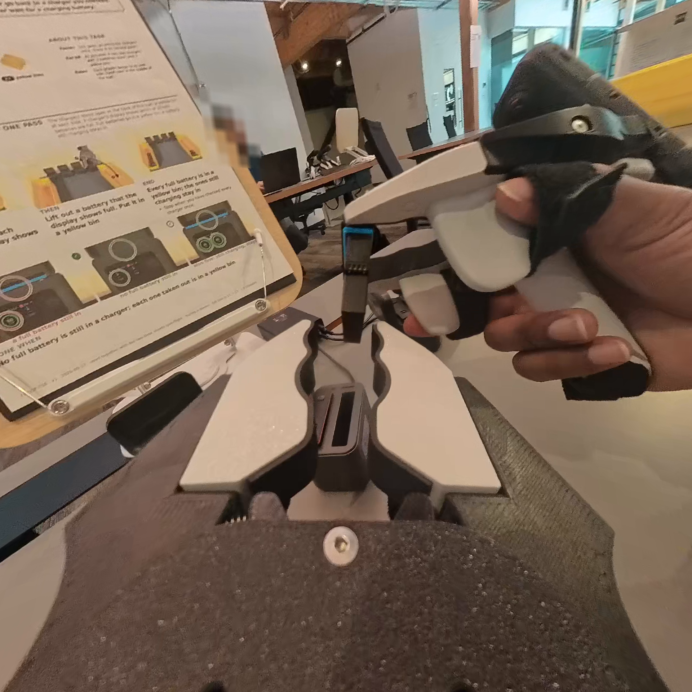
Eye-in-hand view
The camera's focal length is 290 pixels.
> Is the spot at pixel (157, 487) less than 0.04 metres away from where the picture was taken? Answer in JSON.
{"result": false}
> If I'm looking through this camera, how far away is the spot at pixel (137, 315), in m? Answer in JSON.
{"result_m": 0.282}
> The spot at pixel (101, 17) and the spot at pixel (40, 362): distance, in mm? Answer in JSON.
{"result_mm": 353}
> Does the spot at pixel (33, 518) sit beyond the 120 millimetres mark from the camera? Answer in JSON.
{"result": true}
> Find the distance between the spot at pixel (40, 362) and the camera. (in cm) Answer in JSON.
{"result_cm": 25.0}
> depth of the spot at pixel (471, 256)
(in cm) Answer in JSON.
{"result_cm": 11.3}
